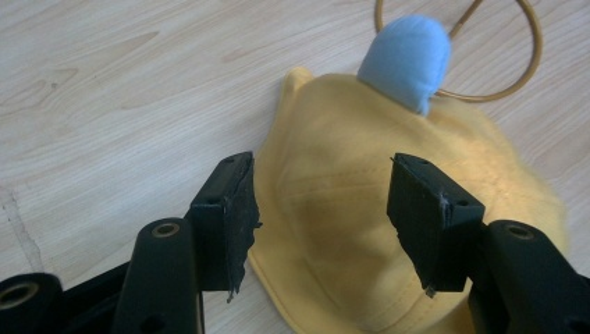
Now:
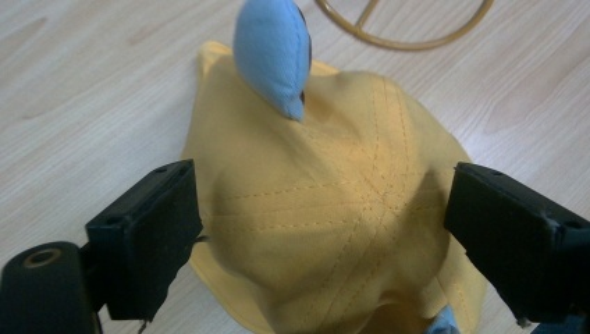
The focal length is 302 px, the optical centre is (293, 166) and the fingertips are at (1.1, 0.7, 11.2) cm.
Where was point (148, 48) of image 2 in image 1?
[238, 66]
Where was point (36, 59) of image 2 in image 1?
[143, 62]
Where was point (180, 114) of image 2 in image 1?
[258, 124]
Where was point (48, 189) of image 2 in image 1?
[129, 172]
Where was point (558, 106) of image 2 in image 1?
out of view
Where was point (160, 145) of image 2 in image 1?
[237, 148]
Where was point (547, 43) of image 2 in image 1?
[582, 112]
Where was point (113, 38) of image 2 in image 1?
[210, 54]
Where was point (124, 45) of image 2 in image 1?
[218, 61]
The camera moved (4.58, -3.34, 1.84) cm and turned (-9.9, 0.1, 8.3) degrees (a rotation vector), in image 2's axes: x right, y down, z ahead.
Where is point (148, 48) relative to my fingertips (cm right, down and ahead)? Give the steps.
In image 1: (238, 66)
Lens distortion: small
Corrected for the turn = (238, 66) rotated by (9.9, -0.1, -8.3) degrees = (214, 14)
Shift in x = 214 - 148 = 66 px
Pixels from centre = 214 - 293 = -79 px
Depth = (focal length * move right - pixels from centre * move ahead) / shift = (302 * 4.58 - (-79) * 1.84) / 66 = (1383.16 - (-145.36)) / 66 = 1528.52 / 66 = 23.2 cm
Right of the camera ~ -11.3 cm
Down from the camera ~ -9.2 cm
Offset = (right, down, depth) - fingertips = (-11.3, -9.2, 23.2) - (1.1, 0.7, 11.2) = (-12.4, -9.9, 12.0) cm
Between the fingers? no
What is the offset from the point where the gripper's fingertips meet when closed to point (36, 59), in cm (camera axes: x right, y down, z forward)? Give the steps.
In image 1: (143, 62)
Lens distortion: small
Corrected for the turn = (143, 62) rotated by (9.9, -0.1, -8.3) degrees = (113, 25)
Shift in x = 113 - 36 = 77 px
Pixels from centre = 113 - 293 = -180 px
Depth = (focal length * move right - pixels from centre * move ahead) / shift = (302 * 4.58 - (-180) * 1.84) / 77 = (1383.16 - (-331.2)) / 77 = 1714.36 / 77 = 22.3 cm
Right of the camera ~ -19.2 cm
Down from the camera ~ -8.0 cm
Offset = (right, down, depth) - fingertips = (-19.2, -8.0, 22.3) - (1.1, 0.7, 11.2) = (-20.3, -8.7, 11.1) cm
Between the fingers? no
